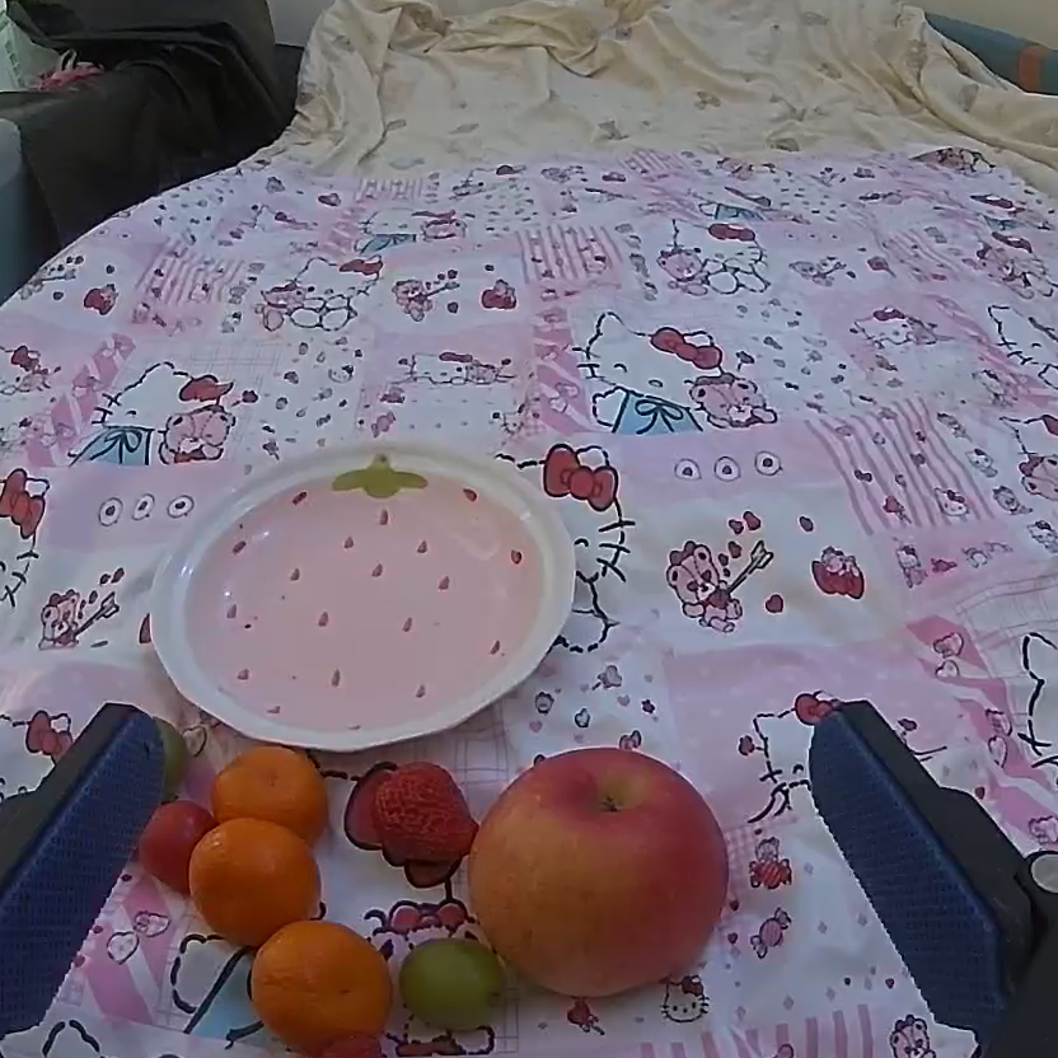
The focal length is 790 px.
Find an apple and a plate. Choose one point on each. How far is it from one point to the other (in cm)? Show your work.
Apple: pixel (599, 870), depth ≈ 19.8 cm
Plate: pixel (368, 609), depth ≈ 37.4 cm
Offset across the image ≈ 10.0 cm
Depth offset = 37.4 - 19.8 = 17.6 cm
Total distance = sqrt(offset across the image^2 + depth offset^2) = sqrt(10.0^2 + 17.6^2) = 20.2 cm
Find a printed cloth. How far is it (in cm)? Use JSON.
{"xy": [775, 431], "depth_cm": 42.5}
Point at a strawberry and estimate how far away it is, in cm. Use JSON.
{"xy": [421, 813], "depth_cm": 25.5}
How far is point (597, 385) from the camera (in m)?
0.471
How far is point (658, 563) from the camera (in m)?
0.368
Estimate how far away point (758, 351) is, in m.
0.497
